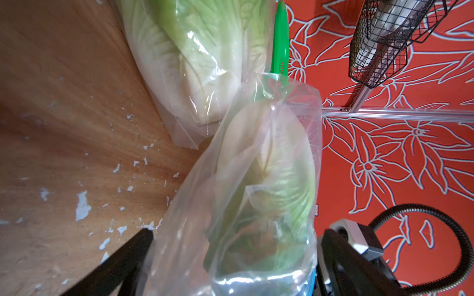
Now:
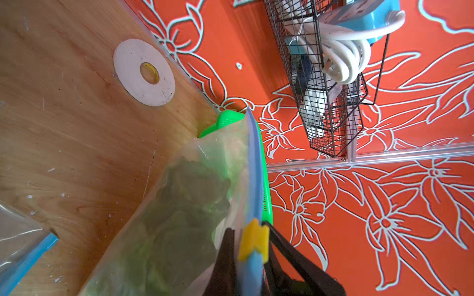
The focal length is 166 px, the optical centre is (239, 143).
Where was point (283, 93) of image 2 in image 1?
[333, 9]
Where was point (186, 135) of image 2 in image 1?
hidden
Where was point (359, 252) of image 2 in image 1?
[341, 187]
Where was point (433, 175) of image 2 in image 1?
[416, 133]
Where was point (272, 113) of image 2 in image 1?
[308, 36]
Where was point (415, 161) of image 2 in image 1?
[405, 120]
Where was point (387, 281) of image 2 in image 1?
[358, 207]
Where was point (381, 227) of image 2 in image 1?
[363, 169]
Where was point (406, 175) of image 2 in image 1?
[394, 131]
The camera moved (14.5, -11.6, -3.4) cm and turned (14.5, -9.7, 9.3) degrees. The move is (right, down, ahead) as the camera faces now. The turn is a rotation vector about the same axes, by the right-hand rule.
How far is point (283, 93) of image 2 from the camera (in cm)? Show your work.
Match in image 1: (333, 9)
Lens distortion: small, but non-square pixels can throw off triangulation
Depth by eye ~ 49.6 cm
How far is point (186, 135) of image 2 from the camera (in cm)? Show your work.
Match in image 1: hidden, so can't triangulate
Depth by eye ~ 41.7 cm
